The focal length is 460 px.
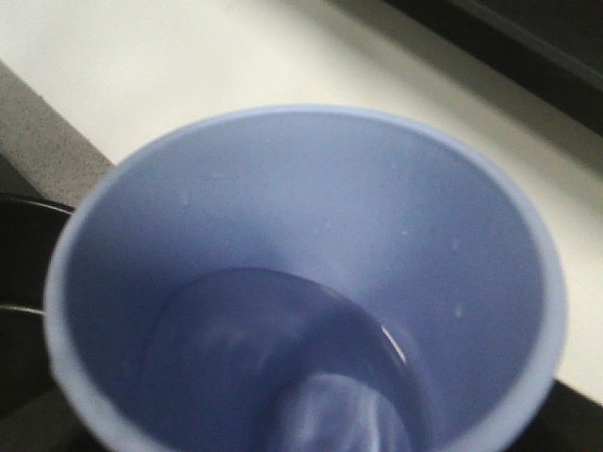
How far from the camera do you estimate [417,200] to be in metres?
0.12

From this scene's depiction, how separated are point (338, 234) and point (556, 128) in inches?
9.88

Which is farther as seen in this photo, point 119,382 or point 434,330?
point 434,330

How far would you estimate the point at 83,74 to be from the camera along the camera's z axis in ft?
1.70

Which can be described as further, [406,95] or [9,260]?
[406,95]

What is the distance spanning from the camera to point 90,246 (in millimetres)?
77

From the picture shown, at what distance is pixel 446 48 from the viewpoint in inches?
13.15

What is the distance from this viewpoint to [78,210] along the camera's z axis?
0.301ft

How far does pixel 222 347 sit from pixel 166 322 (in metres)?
0.01

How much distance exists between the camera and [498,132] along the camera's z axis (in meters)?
0.33

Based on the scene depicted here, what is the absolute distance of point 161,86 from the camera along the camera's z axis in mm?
469

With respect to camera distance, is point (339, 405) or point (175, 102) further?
point (175, 102)

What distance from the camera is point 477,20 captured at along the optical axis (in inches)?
10.24

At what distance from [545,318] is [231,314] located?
0.06 m

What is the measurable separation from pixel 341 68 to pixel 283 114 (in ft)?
0.89

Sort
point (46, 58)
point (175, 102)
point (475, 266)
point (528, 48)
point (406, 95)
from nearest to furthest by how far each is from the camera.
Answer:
point (475, 266)
point (528, 48)
point (406, 95)
point (175, 102)
point (46, 58)

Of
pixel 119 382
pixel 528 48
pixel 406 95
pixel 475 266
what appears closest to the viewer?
pixel 119 382

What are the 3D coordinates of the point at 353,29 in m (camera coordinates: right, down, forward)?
(0.038, -0.146, 0.363)

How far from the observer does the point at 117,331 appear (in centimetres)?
7.4

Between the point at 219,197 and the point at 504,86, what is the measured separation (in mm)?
273

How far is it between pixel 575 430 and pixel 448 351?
0.04 metres

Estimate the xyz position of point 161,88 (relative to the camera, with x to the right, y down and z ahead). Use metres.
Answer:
(-0.145, -0.130, 0.469)

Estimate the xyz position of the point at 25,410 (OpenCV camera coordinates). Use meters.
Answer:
(-0.038, 0.027, 0.064)
